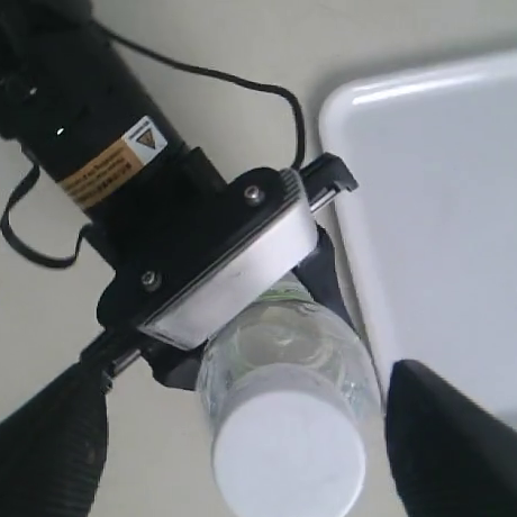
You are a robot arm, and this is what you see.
From the camera's view, does the gripper sit left or right of the label?
Answer: right
Tell me: is the white bottle cap at (287,455) closer to or farther from the camera than the label?
Answer: closer
Looking at the photo, should the gripper move up or down to increase its distance from the white bottle cap at (287,455)?
Answer: up
Direction check: does moving the label to the white bottle cap at (287,455) mean going left or right in the image?
Answer: right
Which way in the image, up or down, should the robot move the white bottle cap at (287,455) to put it at the label?
Answer: up
